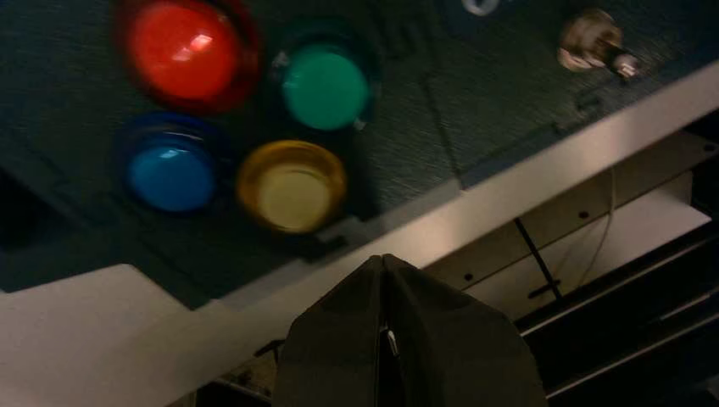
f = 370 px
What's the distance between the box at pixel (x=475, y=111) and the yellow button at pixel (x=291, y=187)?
6.4 cm

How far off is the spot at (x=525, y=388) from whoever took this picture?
6.9 cm

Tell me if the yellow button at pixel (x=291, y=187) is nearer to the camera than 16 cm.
Yes

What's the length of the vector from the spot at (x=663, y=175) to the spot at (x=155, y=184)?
48.1 cm

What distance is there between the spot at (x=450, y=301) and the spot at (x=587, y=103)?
8.8 cm

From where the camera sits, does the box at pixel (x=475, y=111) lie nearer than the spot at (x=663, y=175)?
Yes

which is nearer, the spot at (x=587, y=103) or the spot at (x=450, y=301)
The spot at (x=450, y=301)

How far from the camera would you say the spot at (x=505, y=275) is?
41.9 cm

